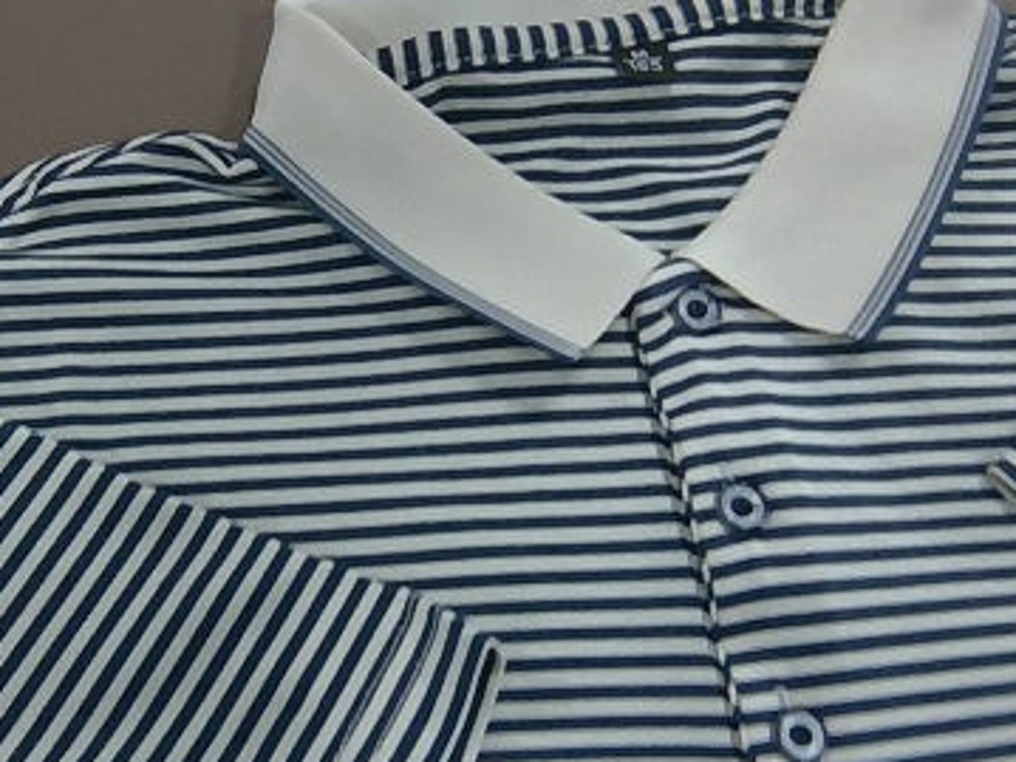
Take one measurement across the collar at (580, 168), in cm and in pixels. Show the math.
Physical size ≈ 16.7 cm
Endpoints: (323, 213), (983, 98)
Size in pixels = √((983 − 323)² + (213 − 98)²) = 670 px
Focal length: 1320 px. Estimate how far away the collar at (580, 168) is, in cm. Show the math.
Distance = focal length × physical size ÷ size in pixels = 1320 × 16.7 ÷ 670 = 32.9 cm
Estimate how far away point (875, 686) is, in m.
0.28
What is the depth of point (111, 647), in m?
0.28
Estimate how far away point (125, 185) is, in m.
0.32
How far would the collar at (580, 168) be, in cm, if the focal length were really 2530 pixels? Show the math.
Distance = focal length × physical size ÷ size in pixels = 2530 × 16.7 ÷ 670 = 63.1 cm
